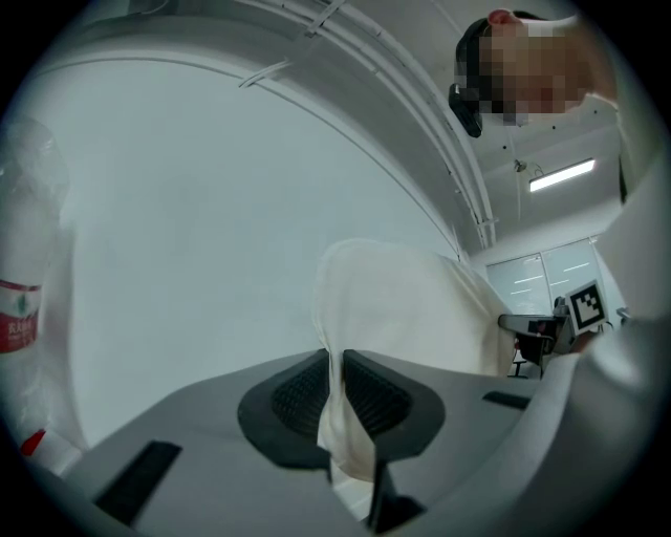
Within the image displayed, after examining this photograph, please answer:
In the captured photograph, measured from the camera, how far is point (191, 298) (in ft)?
0.806

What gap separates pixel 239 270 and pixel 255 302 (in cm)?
8.0

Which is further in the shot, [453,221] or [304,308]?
[453,221]

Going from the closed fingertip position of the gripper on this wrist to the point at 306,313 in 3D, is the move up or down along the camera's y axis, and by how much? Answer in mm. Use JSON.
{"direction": "down", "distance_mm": 55}

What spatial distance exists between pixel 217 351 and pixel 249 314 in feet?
0.333

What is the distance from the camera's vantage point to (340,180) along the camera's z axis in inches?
23.52

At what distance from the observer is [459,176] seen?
1313 millimetres

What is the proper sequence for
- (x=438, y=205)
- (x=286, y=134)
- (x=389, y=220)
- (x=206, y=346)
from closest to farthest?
(x=206, y=346), (x=286, y=134), (x=389, y=220), (x=438, y=205)

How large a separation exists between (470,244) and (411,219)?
2955 millimetres

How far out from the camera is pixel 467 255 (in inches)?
100.33

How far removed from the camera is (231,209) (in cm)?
32.8

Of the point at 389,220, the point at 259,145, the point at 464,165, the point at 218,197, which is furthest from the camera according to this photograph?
the point at 464,165

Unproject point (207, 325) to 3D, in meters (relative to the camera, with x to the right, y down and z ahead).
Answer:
(-0.252, 0.109, 0.253)

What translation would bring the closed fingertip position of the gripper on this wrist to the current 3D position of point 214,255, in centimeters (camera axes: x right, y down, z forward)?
(-26.5, -8.5, 18.0)

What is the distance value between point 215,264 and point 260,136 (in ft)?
1.497

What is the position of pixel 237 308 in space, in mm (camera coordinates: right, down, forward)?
(-204, 81, 297)

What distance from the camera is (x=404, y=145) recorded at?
5.054 feet

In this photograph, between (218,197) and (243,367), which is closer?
(243,367)

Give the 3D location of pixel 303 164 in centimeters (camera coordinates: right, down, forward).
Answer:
(-11.2, -37.9, 49.9)

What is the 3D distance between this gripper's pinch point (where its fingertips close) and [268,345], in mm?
281

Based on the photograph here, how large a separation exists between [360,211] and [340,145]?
39.4 cm

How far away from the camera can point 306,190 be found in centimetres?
48.0

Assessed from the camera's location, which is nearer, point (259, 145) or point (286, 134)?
point (259, 145)

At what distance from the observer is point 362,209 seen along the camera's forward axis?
0.640m

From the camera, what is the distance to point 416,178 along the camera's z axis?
1.526 meters

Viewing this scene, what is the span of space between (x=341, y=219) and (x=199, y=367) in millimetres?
567

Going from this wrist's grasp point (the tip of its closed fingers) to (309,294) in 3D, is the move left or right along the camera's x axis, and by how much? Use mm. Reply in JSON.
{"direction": "left", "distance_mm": 74}
